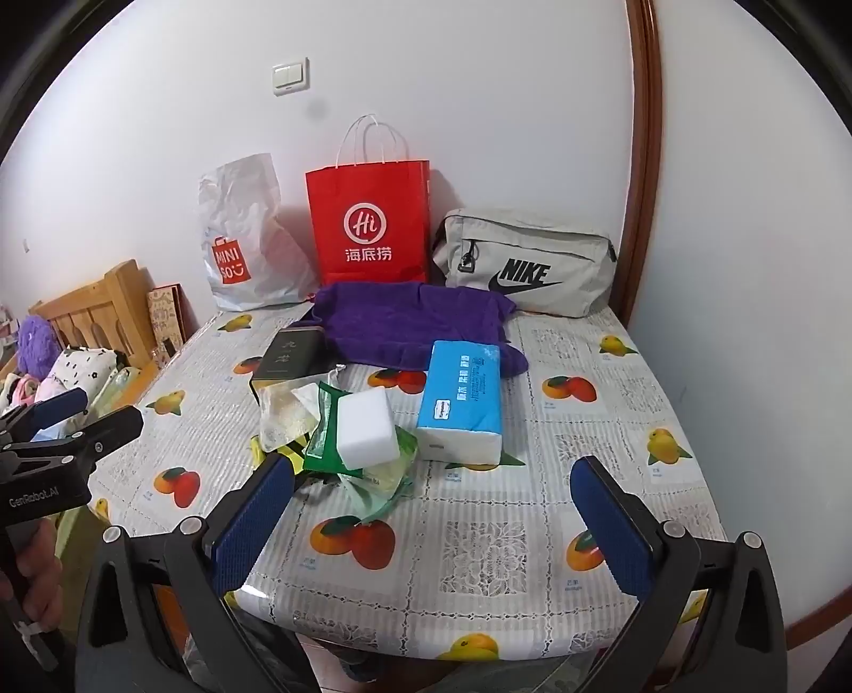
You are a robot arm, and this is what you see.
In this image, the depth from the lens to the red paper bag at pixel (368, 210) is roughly 57.4 centimetres.
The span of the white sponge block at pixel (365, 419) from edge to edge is 5.1 centimetres.
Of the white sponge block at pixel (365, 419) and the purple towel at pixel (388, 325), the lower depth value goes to the white sponge block.
